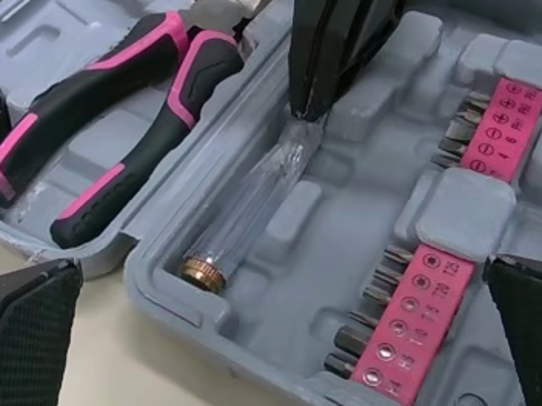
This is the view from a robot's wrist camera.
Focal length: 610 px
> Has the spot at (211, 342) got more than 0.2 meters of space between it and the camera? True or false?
false
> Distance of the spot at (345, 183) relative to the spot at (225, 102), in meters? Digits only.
0.050
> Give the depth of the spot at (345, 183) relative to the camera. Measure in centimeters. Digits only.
19.9
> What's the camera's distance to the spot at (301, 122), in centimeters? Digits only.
20.6
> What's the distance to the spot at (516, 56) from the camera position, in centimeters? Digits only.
22.0
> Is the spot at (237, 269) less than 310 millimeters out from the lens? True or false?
true
